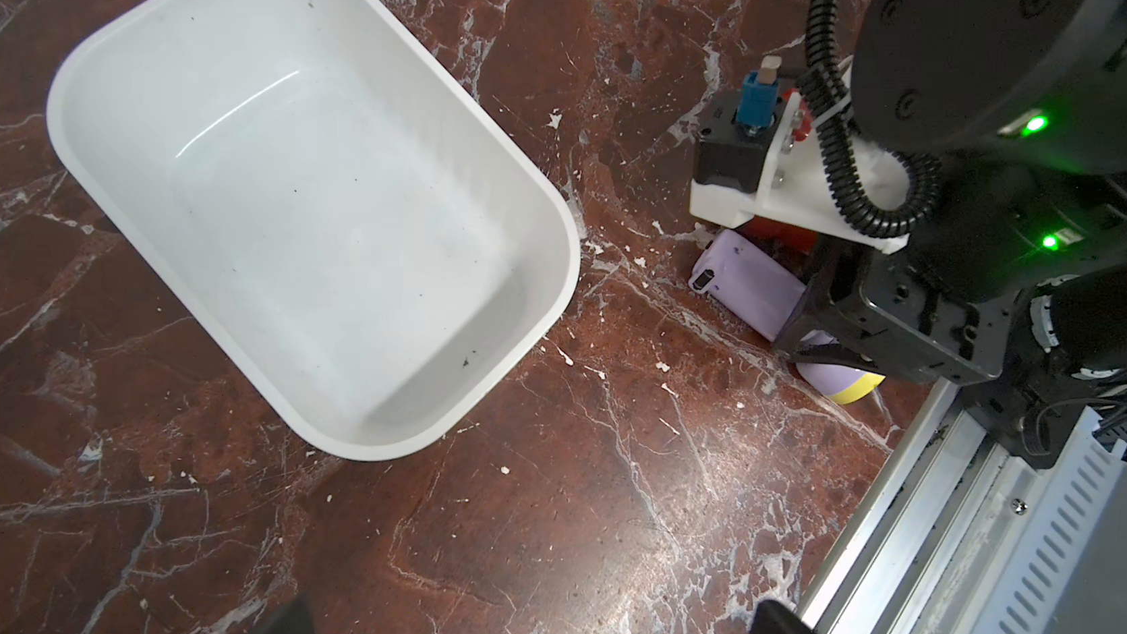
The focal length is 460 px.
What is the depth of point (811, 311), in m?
0.214
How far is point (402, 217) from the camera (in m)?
0.285
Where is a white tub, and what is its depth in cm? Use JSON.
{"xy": [341, 215], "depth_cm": 28.0}
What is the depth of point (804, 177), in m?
0.191
